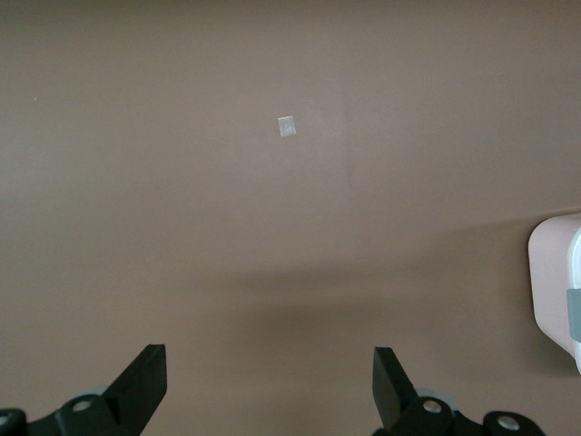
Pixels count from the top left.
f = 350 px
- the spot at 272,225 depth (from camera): 53.4 cm
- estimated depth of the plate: not in view
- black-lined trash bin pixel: no black-lined trash bin in view
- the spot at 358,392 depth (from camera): 56.0 cm
